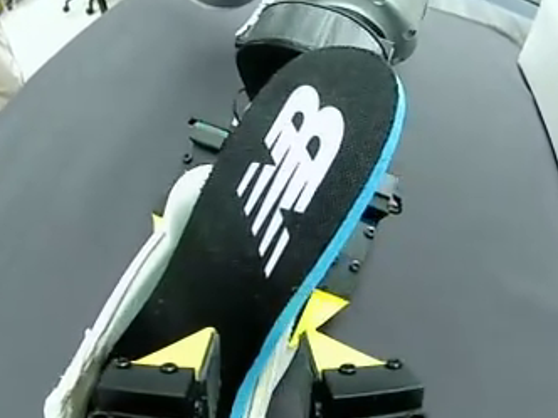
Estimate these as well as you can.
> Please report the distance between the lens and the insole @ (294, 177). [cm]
10.0 cm
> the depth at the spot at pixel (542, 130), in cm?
32.7 cm
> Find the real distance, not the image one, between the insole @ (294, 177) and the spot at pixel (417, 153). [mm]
235 mm
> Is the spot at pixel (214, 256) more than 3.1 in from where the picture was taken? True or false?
true
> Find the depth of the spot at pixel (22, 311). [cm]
20.8 cm
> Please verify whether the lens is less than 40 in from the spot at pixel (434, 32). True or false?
true
